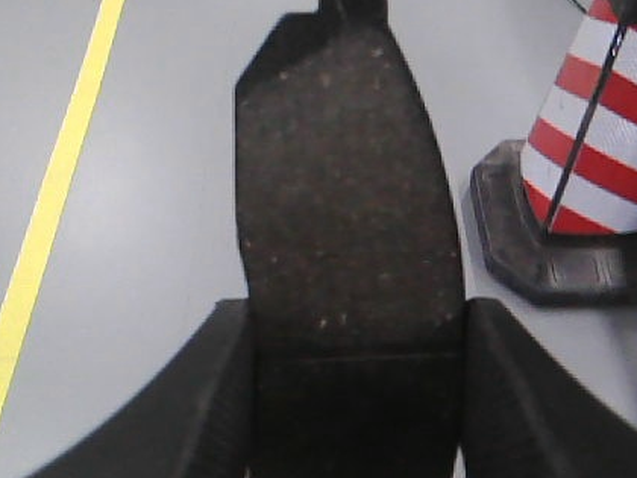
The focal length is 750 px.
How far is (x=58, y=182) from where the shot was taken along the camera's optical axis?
4.949 ft

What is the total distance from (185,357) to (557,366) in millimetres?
47

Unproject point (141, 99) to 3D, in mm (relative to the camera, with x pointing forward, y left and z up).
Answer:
(1660, 391, 310)

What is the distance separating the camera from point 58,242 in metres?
1.419

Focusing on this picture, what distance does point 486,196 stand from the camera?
1.373 m

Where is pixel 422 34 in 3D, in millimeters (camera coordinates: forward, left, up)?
(1781, -253, 500)

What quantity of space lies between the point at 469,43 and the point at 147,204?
850mm

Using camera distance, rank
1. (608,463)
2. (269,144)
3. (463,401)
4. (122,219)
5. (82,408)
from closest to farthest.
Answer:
(608,463) < (463,401) < (269,144) < (82,408) < (122,219)

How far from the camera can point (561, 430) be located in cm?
8.1

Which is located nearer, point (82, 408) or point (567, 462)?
point (567, 462)

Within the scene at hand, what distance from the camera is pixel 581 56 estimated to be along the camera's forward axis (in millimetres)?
1105

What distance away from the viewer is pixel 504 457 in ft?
0.309

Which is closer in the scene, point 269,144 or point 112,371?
point 269,144

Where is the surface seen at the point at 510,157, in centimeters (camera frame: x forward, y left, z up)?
(142.1, -37.0, 15.8)

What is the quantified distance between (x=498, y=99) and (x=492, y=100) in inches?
0.60

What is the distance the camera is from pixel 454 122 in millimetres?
1587

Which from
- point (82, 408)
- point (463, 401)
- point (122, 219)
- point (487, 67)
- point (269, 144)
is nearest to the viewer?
point (463, 401)

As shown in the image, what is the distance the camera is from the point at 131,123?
1.612 metres

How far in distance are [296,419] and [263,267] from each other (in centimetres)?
2.9

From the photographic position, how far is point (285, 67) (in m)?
0.142

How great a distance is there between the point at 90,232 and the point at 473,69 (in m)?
0.911

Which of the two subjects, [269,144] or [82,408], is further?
[82,408]

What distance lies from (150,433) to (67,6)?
199.2 centimetres
